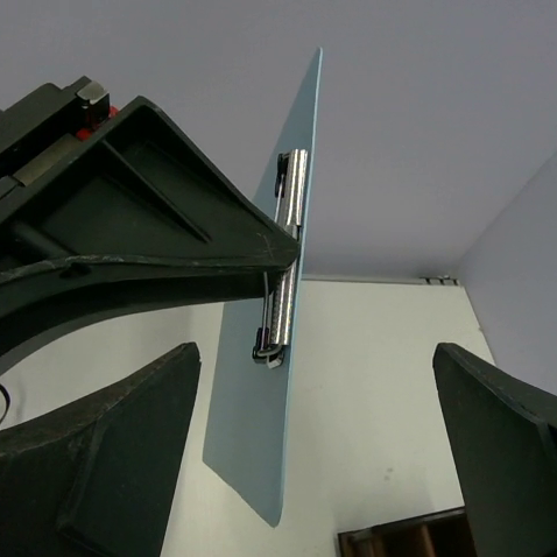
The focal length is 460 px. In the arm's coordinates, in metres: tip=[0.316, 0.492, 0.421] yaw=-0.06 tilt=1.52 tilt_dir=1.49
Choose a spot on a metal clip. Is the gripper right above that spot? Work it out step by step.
Metal clip: pixel (275, 332)
Where the gripper would land: (295, 385)
Gap right in the image ≈ -0.010 m
Gap up in the image ≈ 0.016 m
Image right, in the arm's axes = (cos(yaw), sin(yaw)) = (cos(-0.06), sin(-0.06)) = (0.998, -0.060)
Image up, in the arm's axes = (-sin(yaw), cos(yaw)) = (0.060, 0.998)
Move = gap right × image right + gap up × image up = -0.010 × (0.998, -0.060) + 0.016 × (0.060, 0.998) = (-0.009, 0.017) m
Target = tip + move = (0.316, 0.492) + (-0.009, 0.017) = (0.307, 0.509) m
Length of the move = √((-0.009)² + 0.017²) = 0.019 m
Lined up (within 0.02 m)? 0.019 < 0.02, so yes
